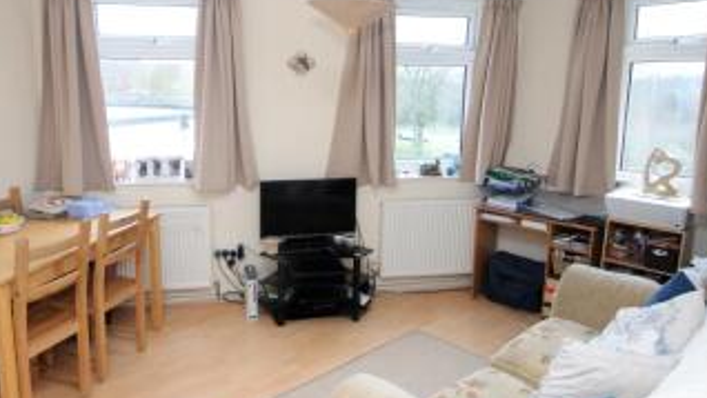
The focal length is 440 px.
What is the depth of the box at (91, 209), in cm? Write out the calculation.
Endpoints: (65, 210), (111, 205)
Physical size ≈ 30.5 cm
Apparent size = sqrt((111 - 65)^2 + (210 - 205)^2) = 46 px
Distance = focal length * physical size / apparent size = 440 * 30.5 / 46 = 291.7 cm
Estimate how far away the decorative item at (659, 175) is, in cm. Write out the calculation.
Endpoints: (662, 148), (662, 197)
Physical size ≈ 30.9 cm
Apparent size = 197 - 148 = 49 px
Distance = focal length * physical size / apparent size = 440 * 30.9 / 49 = 277.5 cm
